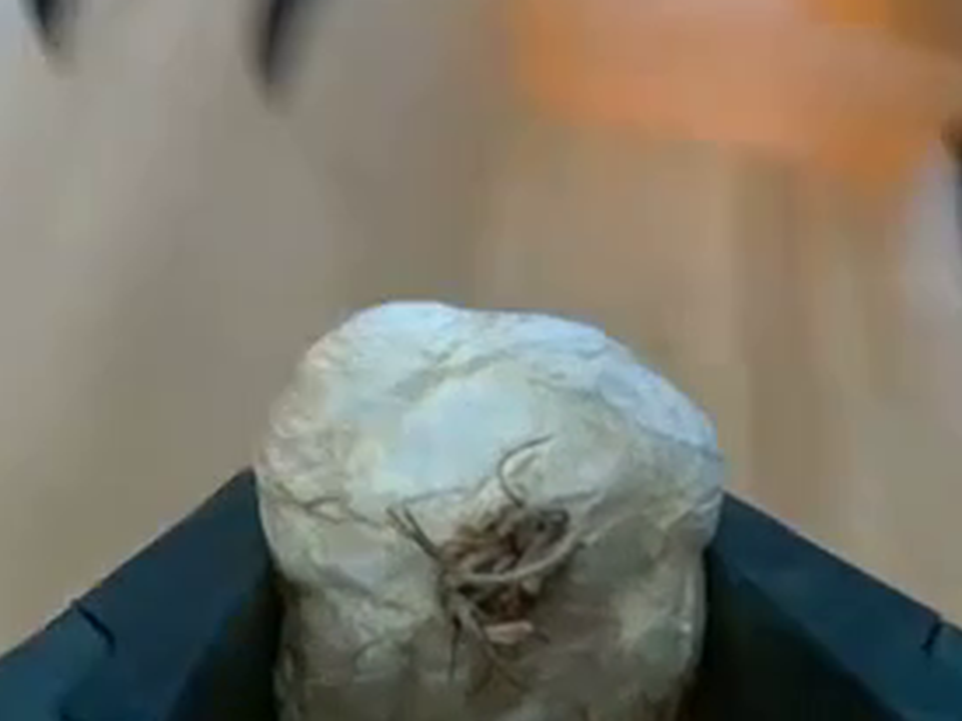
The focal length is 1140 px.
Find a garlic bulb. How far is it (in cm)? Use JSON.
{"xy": [491, 463], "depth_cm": 8.6}
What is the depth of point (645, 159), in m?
0.427
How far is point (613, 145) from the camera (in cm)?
42.8
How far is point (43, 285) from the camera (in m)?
0.342
